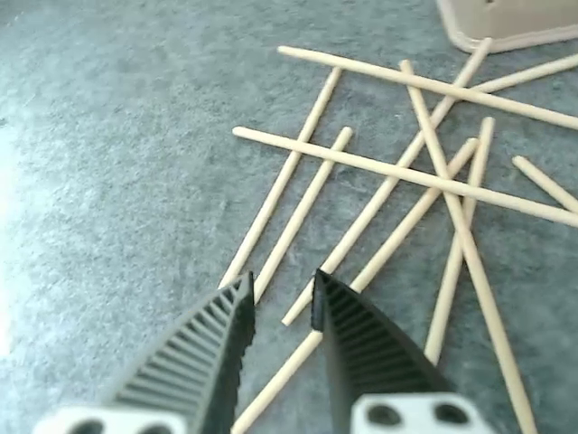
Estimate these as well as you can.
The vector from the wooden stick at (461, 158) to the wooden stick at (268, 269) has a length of 11.2 centimetres.
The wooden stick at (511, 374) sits 16.3 centimetres from the camera.
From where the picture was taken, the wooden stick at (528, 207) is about 18.7 centimetres away.
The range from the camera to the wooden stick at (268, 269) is 20.1 centimetres.
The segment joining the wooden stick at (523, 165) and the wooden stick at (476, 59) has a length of 7.0 centimetres.
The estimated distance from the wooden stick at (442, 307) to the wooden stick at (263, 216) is 9.7 centimetres.
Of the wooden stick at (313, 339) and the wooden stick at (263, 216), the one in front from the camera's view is the wooden stick at (313, 339).
